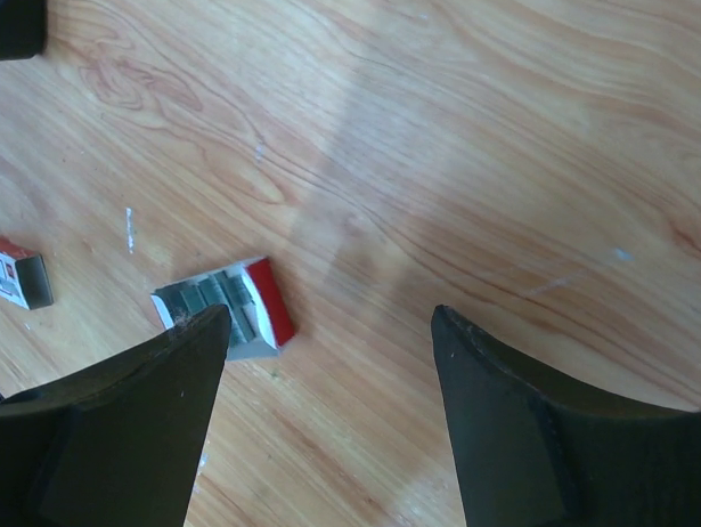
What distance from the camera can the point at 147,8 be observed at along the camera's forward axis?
0.175 meters

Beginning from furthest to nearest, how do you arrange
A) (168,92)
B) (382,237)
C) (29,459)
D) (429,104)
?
(168,92)
(382,237)
(429,104)
(29,459)

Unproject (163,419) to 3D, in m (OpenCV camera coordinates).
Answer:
(-0.041, 0.035, 0.098)

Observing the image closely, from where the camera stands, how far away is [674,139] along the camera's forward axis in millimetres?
104

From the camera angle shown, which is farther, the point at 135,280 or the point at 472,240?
the point at 135,280

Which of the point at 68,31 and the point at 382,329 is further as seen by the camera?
the point at 68,31

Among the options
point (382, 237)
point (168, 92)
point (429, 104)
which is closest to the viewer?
point (429, 104)

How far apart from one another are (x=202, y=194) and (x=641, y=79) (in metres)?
0.161

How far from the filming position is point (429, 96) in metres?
0.130

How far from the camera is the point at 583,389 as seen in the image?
8.1 cm

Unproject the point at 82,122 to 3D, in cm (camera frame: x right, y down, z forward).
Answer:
(-13.6, -7.1, 22.1)

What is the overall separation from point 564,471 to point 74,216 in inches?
10.87

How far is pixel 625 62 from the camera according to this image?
0.342 ft

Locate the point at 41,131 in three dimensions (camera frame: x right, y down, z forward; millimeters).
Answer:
(-173, -74, 244)

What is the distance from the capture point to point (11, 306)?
0.345 meters

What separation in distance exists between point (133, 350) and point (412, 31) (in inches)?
4.46

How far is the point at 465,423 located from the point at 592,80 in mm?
91

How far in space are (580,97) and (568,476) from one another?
92 millimetres

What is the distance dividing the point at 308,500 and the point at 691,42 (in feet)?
0.766

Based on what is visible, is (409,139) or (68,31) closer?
(409,139)

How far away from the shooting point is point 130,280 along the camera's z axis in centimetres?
24.5

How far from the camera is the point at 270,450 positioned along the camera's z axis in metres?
0.229

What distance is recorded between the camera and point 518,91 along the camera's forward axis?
0.387 feet
